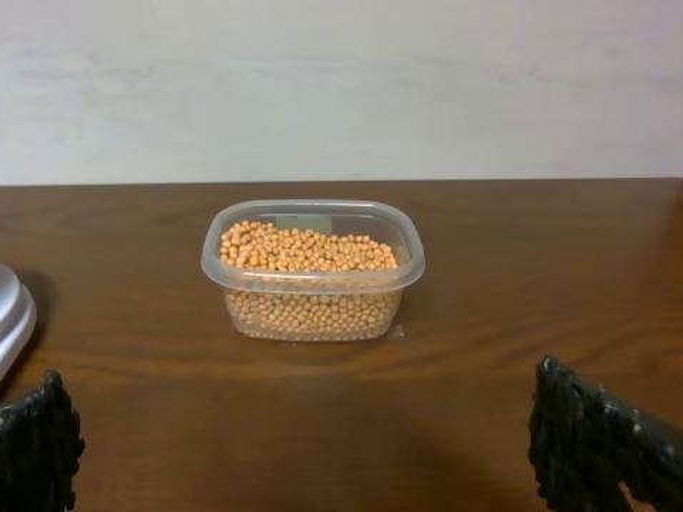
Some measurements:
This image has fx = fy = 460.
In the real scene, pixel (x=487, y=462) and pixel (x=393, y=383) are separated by 7.5 centimetres, point to point.
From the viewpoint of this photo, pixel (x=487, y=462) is 27.8 centimetres away.
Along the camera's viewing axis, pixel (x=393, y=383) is 32.5 centimetres out.
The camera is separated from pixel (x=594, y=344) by 37.4 centimetres.
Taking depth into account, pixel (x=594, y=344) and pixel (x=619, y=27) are 41.8 centimetres apart.
